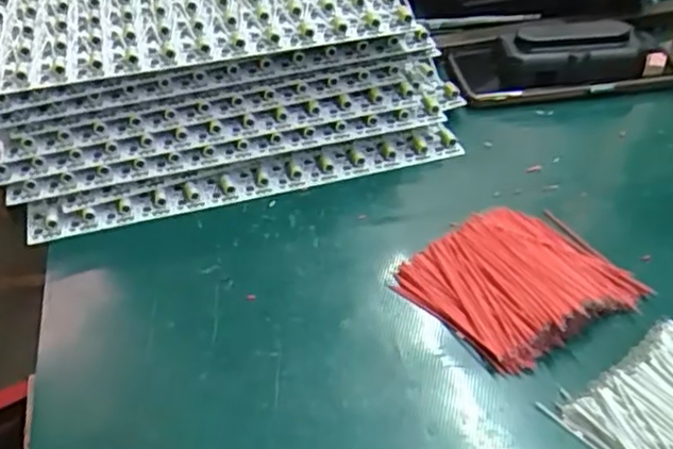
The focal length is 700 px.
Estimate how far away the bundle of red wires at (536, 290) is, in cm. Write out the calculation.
Endpoints: (392, 285), (650, 293)
True size ≈ 13.8 cm
Size in the image = √((650 − 392)² + (293 − 285)²) = 258 px
Distance = focal length × true size / size in the image = 700 × 13.8 / 258 = 37.4 cm
